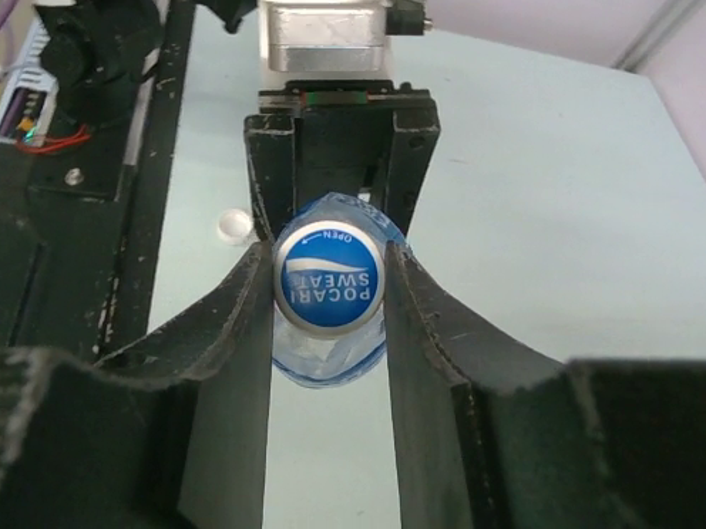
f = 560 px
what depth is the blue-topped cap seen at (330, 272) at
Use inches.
5.3 in
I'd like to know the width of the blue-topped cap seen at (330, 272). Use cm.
2.2 cm
